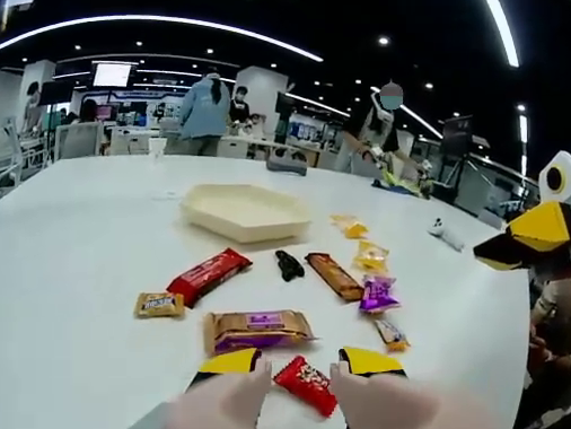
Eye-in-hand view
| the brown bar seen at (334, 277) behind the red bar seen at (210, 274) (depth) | 42 millimeters. |
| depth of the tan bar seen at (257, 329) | 156 millimeters. |
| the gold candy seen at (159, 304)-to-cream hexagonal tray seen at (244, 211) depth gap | 253 millimeters. |
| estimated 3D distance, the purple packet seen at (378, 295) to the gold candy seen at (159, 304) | 208 millimeters. |
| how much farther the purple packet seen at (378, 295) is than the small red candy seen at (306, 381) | 98 millimeters. |
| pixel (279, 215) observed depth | 434 millimeters. |
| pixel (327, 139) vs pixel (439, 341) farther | Pixel (327, 139). |
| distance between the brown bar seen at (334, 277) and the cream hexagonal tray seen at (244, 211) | 220 millimeters. |
